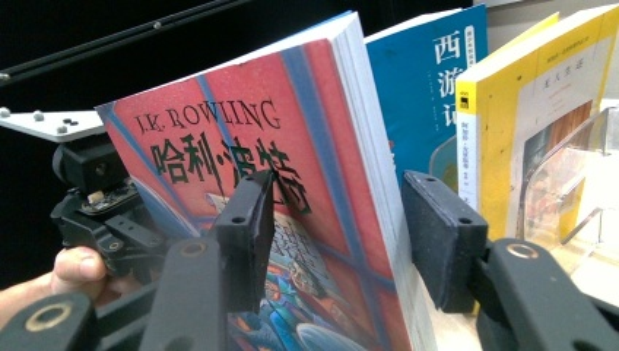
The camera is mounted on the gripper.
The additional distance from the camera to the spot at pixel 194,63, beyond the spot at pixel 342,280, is 105.5cm.
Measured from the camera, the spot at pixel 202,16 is 112.9cm away.
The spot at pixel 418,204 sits 9.0cm from the camera.
